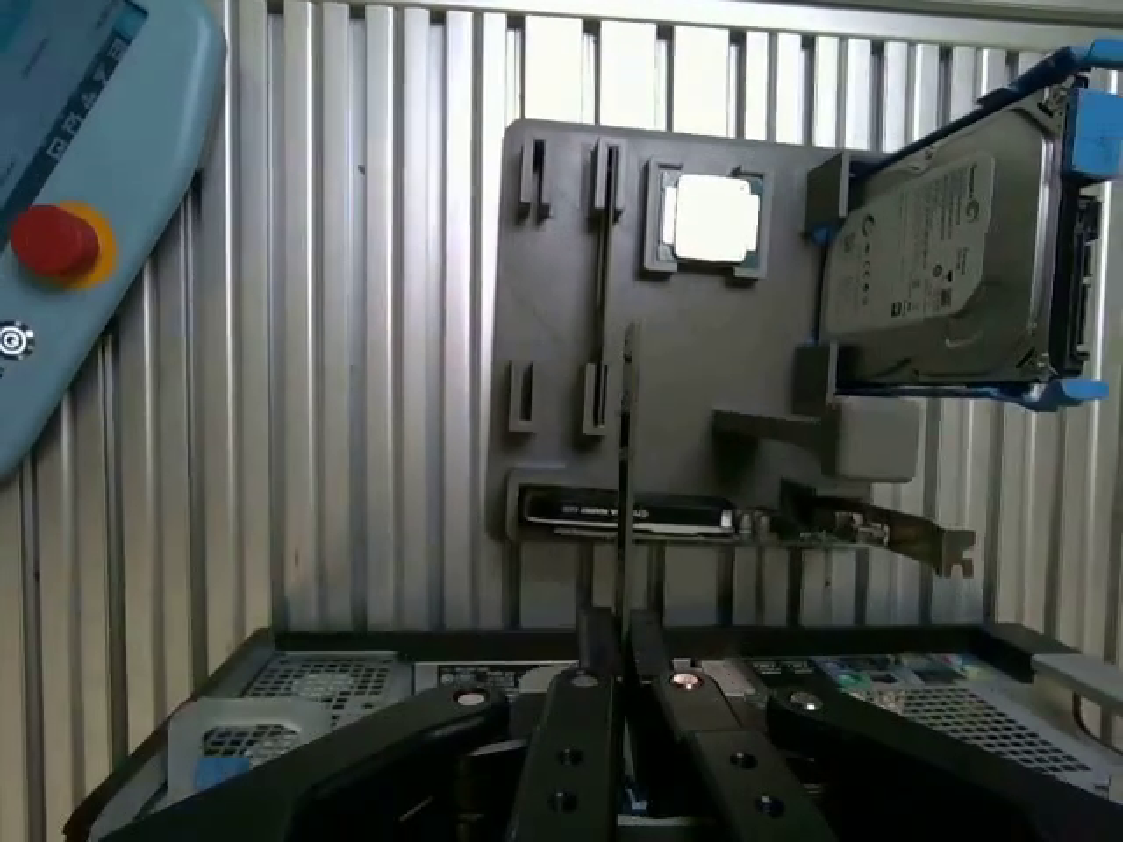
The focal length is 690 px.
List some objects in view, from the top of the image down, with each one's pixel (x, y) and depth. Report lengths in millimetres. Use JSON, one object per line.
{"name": "silver CPU processor", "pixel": [704, 218], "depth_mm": 344}
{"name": "hard drive", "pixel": [962, 258], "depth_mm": 258}

